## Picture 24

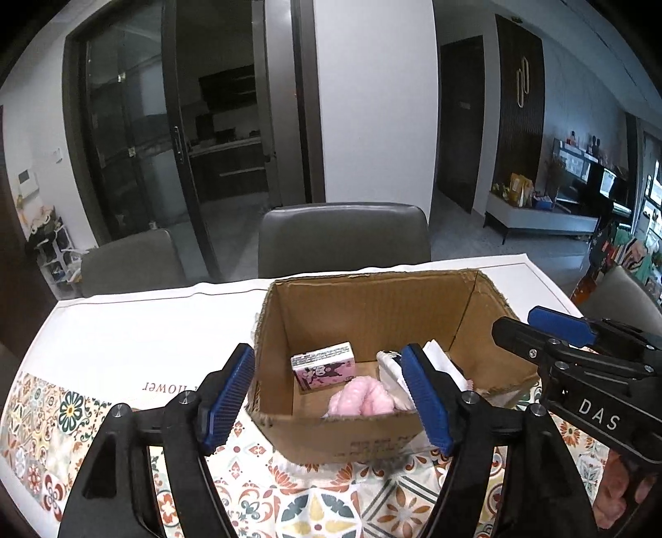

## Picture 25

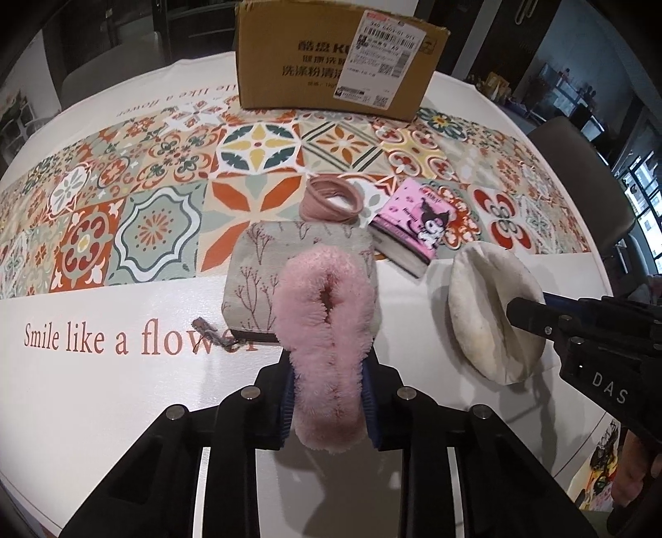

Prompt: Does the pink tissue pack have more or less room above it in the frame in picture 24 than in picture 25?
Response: More.

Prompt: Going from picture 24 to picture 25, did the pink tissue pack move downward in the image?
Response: No.

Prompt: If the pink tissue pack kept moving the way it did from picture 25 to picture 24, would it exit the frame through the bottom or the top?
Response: The bottom.

